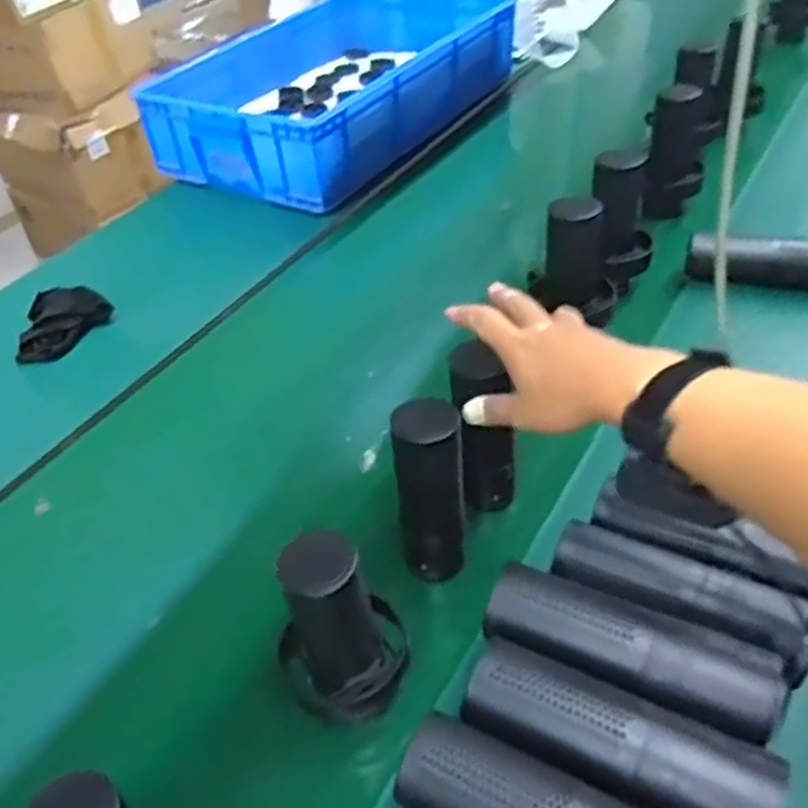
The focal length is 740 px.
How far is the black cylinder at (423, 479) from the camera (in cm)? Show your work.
Opposite edges: (422, 398), (436, 582)
Real span ~ 15.4 cm
Apparent span = sqrt((436 - 422)**2 + (582 - 398)**2) = 185 px
Distance = focal length * real span / apparent span = 740 * 15.4 / 185 = 61.6 cm
